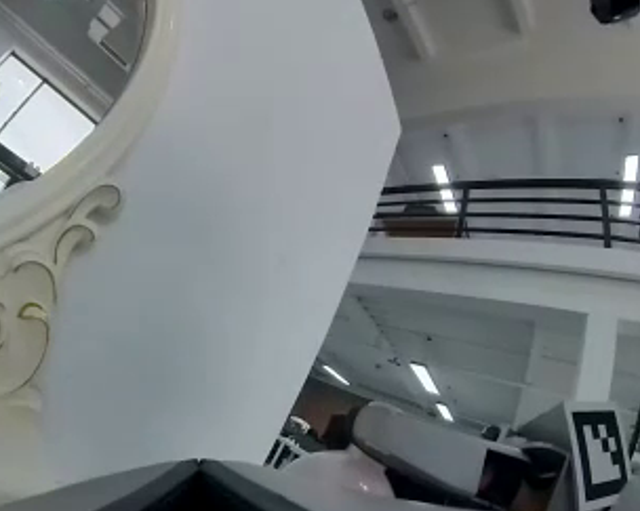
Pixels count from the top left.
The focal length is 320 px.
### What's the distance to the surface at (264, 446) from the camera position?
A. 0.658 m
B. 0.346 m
A

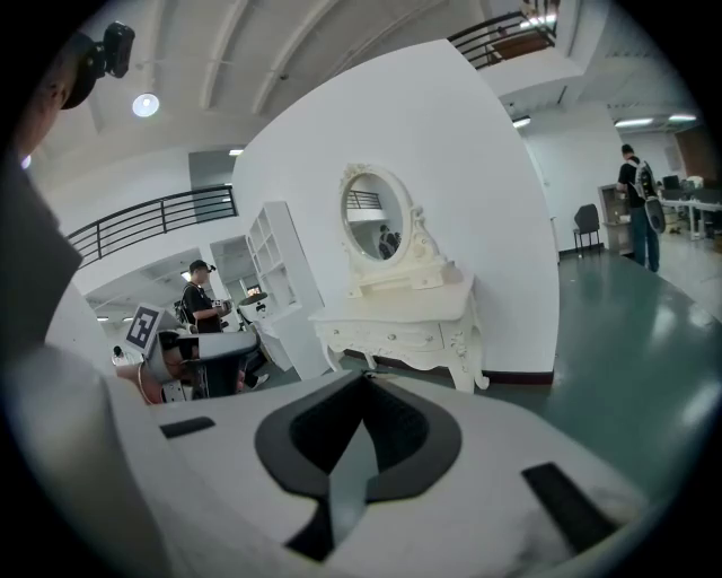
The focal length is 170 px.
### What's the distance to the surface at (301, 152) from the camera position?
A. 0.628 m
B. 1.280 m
B

